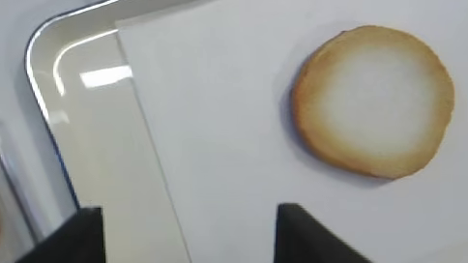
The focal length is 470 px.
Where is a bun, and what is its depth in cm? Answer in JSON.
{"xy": [372, 97], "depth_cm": 29.3}
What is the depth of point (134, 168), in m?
0.300
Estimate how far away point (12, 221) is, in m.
0.296
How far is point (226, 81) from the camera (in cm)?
30.4
